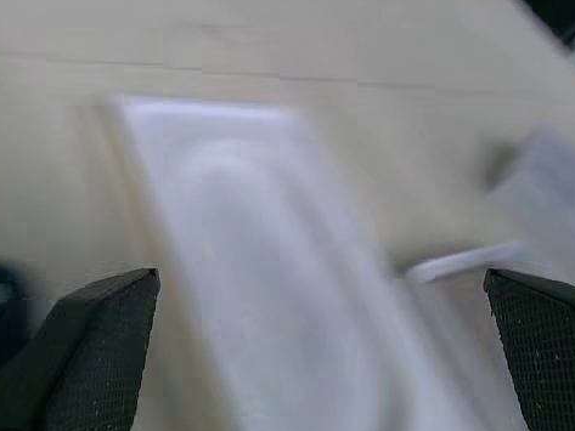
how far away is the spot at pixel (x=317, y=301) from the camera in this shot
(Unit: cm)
19.4 centimetres
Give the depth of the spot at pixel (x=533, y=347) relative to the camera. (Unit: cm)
8.3 centimetres
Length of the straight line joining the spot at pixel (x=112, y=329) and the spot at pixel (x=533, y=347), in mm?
72 millimetres
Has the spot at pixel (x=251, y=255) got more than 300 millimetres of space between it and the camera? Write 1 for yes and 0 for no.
0
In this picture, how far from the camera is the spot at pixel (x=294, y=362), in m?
0.171 metres
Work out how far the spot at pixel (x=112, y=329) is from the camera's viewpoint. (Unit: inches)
2.9 inches
